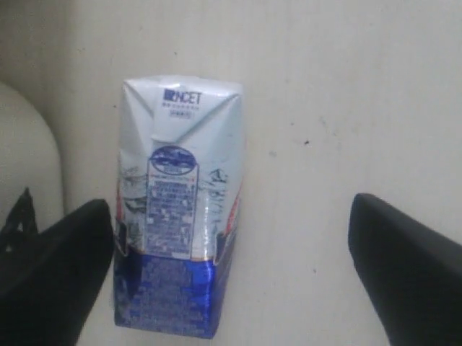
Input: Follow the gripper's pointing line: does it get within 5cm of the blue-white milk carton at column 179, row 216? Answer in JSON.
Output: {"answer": true}
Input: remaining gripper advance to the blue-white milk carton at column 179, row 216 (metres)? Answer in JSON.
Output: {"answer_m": 0.012}
